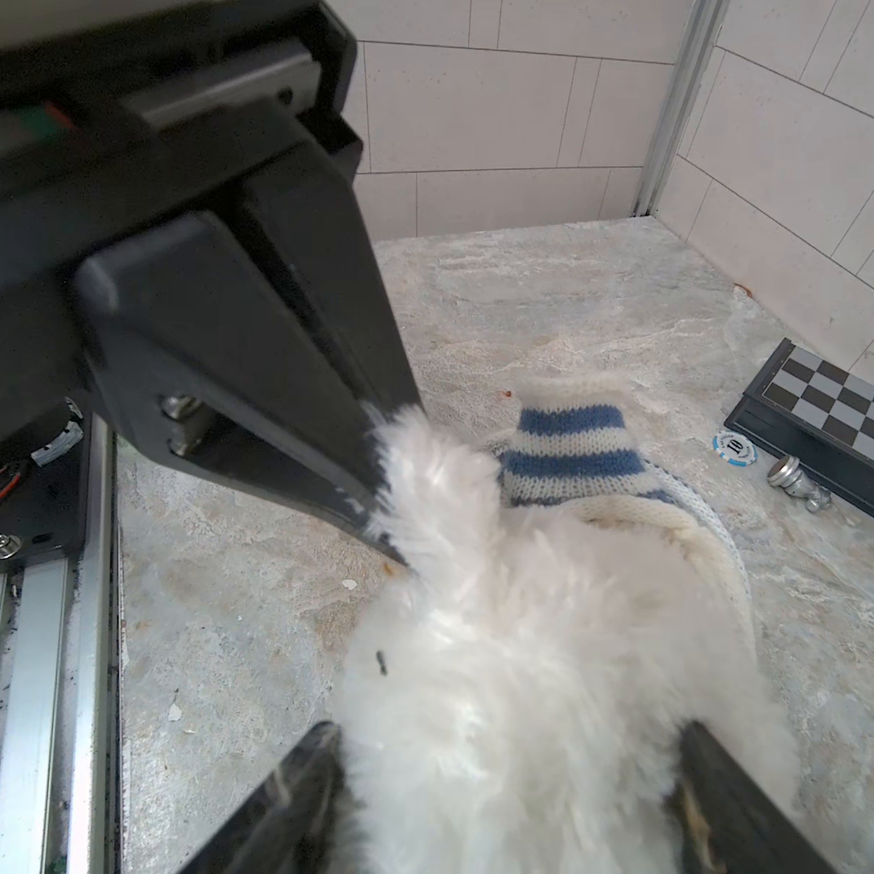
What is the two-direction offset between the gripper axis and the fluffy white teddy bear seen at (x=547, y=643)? 0.010 metres right, then 0.024 metres up
